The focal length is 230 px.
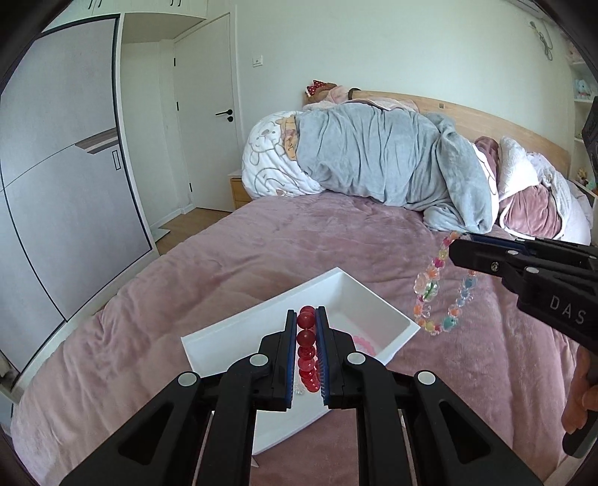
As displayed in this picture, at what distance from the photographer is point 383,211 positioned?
2.762 ft

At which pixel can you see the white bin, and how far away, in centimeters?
[374,303], 35.6 centimeters

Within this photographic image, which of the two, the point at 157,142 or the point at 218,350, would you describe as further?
the point at 157,142

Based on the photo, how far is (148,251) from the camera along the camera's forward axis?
1.506 m

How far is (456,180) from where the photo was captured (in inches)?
23.99

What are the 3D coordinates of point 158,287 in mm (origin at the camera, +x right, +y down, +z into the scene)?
(-326, 67, 448)

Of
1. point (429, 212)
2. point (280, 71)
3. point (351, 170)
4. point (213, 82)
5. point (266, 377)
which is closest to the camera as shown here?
point (266, 377)

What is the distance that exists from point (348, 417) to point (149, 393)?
0.319 metres

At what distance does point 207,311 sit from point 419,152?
2.888 feet

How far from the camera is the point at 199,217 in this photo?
2.208 metres

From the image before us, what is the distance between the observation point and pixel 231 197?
2.126 meters

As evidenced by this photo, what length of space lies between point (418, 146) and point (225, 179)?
1777 millimetres

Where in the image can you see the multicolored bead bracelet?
(434,292)

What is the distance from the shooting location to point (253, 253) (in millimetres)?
599

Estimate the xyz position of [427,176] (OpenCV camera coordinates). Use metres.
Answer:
(0.467, -0.301, 0.721)

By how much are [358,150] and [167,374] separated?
91.0 cm

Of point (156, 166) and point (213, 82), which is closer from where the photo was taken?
point (213, 82)

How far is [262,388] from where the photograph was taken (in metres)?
0.065

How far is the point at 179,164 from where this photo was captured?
6.887 ft
